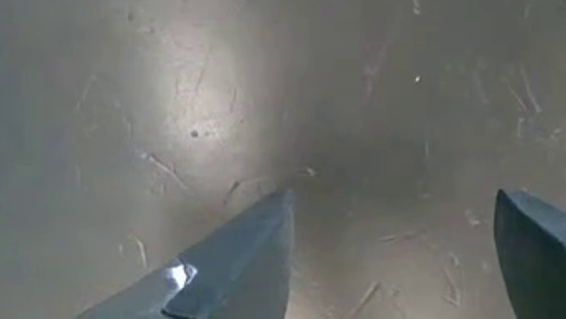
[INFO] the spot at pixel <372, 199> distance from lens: 221 millimeters
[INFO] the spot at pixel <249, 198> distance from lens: 223 millimeters
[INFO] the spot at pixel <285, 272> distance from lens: 98 millimeters
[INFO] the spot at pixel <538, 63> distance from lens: 218 millimeters
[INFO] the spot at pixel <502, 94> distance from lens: 218 millimeters
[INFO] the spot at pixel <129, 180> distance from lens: 224 millimeters
